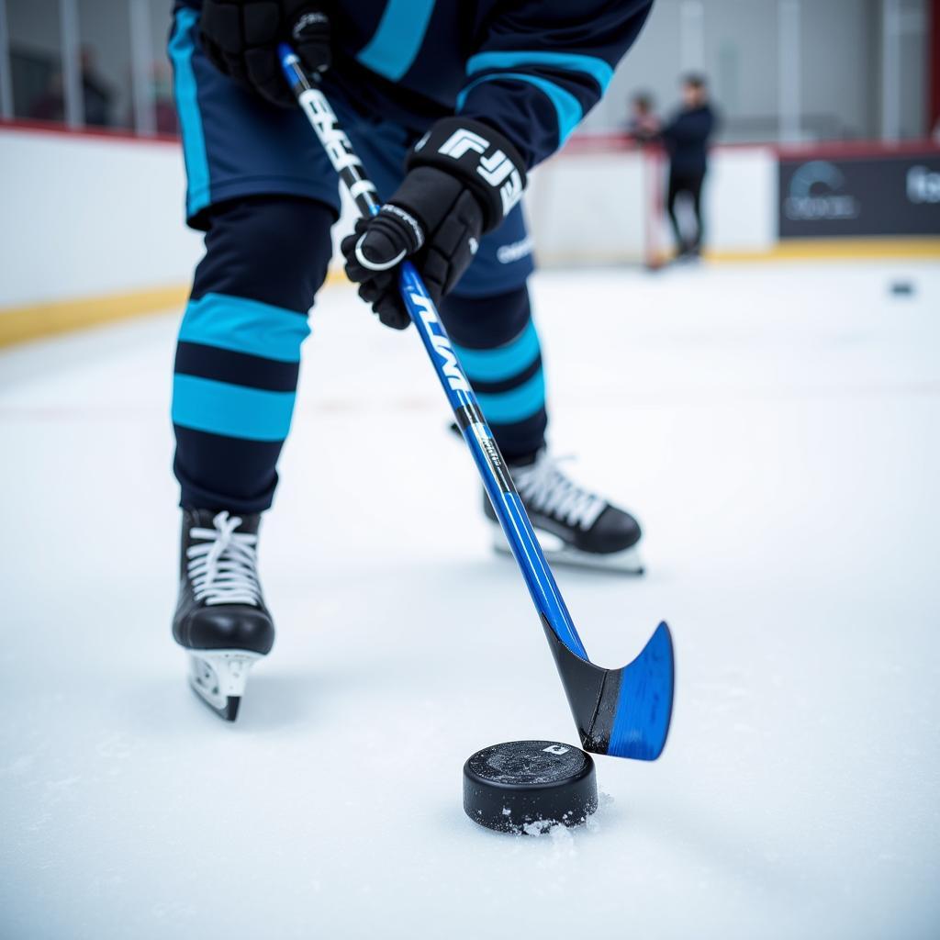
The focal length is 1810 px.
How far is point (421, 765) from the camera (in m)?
2.168
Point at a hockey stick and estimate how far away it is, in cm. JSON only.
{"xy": [588, 687], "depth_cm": 203.1}
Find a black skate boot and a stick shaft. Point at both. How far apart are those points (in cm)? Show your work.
Black skate boot: at (220, 605), depth ~ 234.1 cm
Stick shaft: at (442, 369), depth ~ 222.8 cm
Difference across the image ~ 41.7 cm
Depth difference = 234.1 - 222.8 = 11.3 cm
Total distance = sqrt(difference across the image**2 + depth difference**2) = sqrt(41.7**2 + 11.3**2) = 43.2 cm
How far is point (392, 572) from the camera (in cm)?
298.2
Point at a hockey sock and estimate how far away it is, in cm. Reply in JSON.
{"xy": [245, 347], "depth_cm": 241.6}
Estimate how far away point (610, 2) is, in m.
2.481
